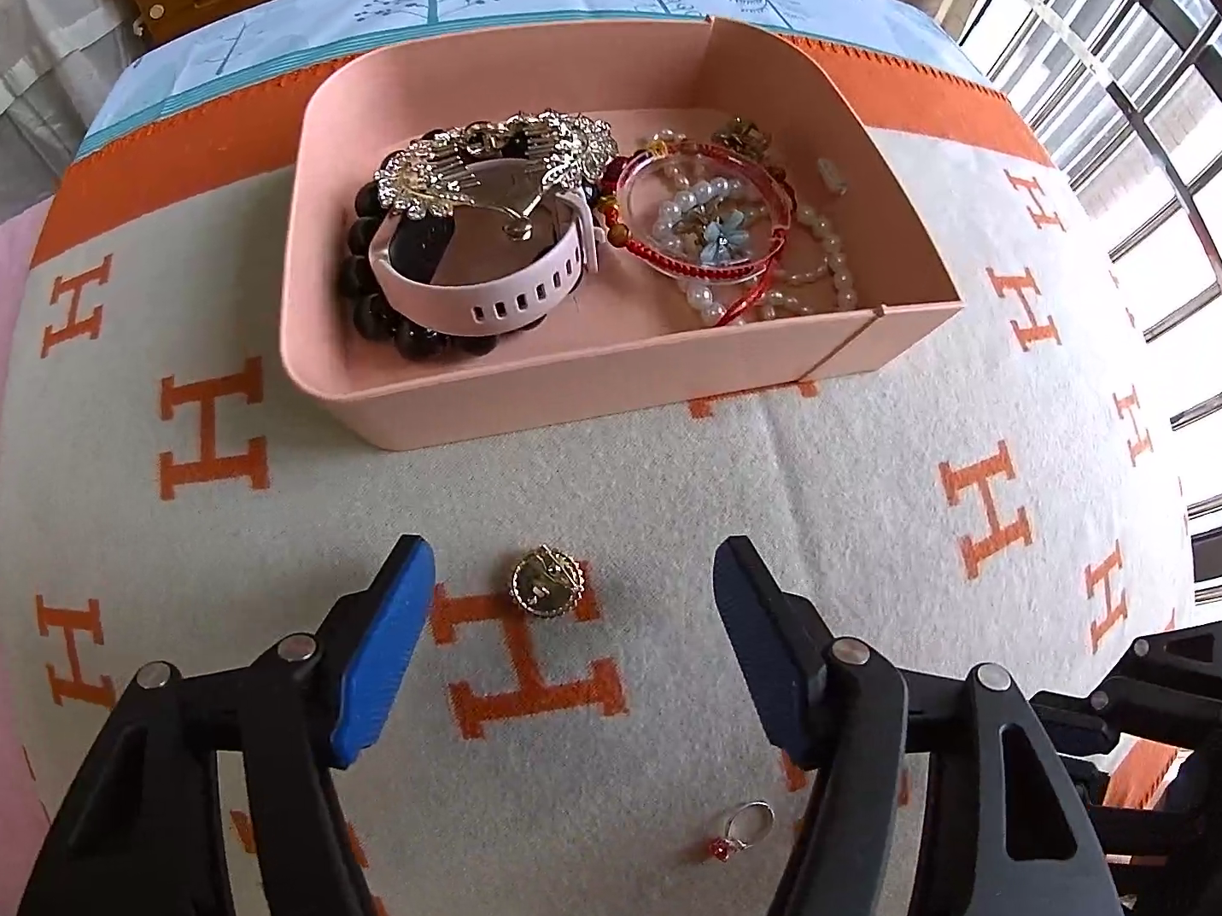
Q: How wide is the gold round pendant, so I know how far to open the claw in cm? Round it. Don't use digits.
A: Two centimetres.
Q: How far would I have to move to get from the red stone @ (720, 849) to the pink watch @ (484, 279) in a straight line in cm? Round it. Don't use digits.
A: Seventeen centimetres.
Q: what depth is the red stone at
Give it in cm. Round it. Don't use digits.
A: Eleven centimetres.
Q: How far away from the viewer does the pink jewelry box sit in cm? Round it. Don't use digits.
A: Twelve centimetres.
